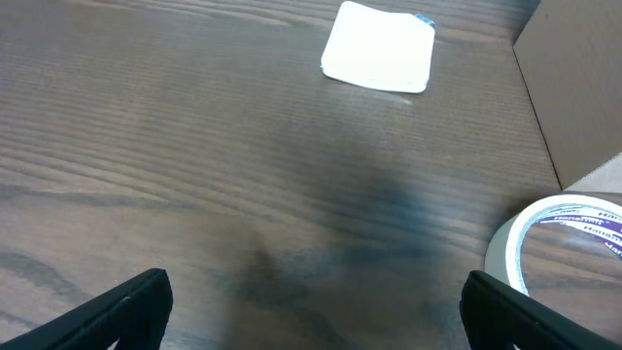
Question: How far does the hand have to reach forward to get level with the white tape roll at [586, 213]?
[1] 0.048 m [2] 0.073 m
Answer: [2] 0.073 m

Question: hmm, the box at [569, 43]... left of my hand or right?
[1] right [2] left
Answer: [1] right

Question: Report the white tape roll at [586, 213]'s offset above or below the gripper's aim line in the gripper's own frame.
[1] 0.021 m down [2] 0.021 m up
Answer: [1] 0.021 m down

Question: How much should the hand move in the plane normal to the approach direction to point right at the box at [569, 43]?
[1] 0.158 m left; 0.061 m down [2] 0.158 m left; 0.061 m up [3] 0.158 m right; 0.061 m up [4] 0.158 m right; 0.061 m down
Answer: [3] 0.158 m right; 0.061 m up

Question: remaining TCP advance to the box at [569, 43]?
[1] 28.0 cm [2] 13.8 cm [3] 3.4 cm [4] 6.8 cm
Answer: [2] 13.8 cm

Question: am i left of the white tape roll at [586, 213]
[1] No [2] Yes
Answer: [2] Yes

